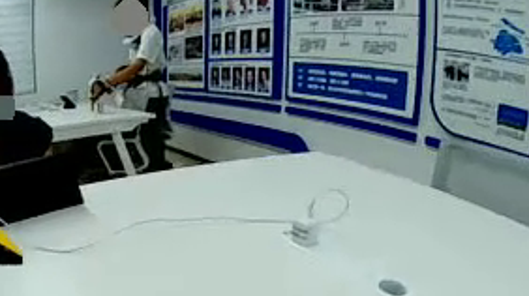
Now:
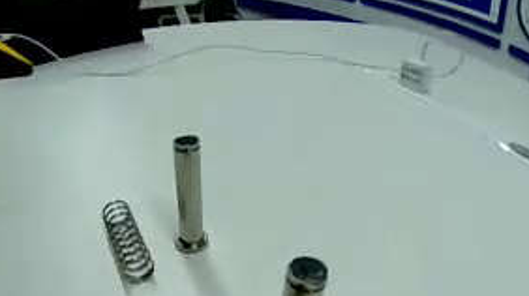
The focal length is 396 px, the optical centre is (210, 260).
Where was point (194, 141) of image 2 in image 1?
out of view
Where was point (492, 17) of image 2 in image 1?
[407, 113]
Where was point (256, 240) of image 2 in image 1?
out of view
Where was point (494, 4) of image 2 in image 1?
[409, 99]
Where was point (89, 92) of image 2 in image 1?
[44, 271]
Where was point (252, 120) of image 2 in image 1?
out of view
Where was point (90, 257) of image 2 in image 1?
out of view
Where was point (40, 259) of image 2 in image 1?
out of view
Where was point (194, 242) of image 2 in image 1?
out of view
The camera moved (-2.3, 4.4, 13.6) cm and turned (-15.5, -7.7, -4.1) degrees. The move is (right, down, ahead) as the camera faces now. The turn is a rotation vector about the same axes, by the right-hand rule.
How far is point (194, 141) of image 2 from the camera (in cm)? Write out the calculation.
Match in image 1: out of view, so can't triangulate
Depth ≈ 16.3 cm
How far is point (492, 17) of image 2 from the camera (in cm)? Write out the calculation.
Match in image 1: (407, 113)
Lens distortion: too large to triangulate
Depth ≈ 142.5 cm
